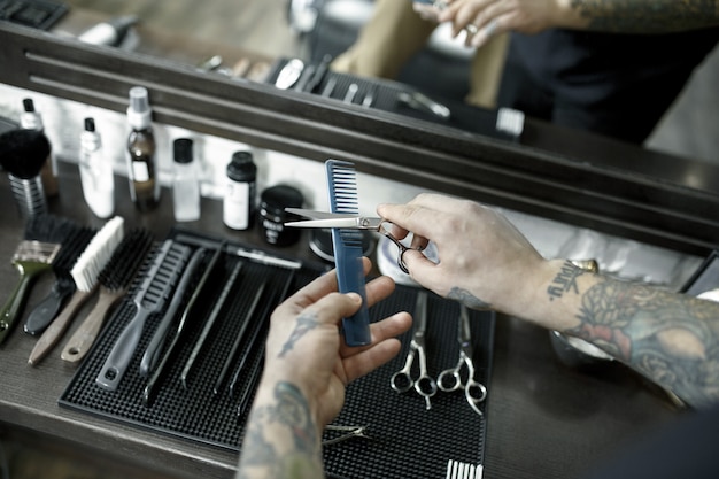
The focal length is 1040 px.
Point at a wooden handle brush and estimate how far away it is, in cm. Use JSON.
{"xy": [82, 283], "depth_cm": 112.1}
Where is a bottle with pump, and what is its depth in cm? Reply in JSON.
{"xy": [141, 152], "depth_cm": 118.6}
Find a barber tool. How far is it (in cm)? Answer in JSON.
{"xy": [186, 317], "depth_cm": 111.2}
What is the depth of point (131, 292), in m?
1.143
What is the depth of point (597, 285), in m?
0.990
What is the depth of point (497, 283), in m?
0.991
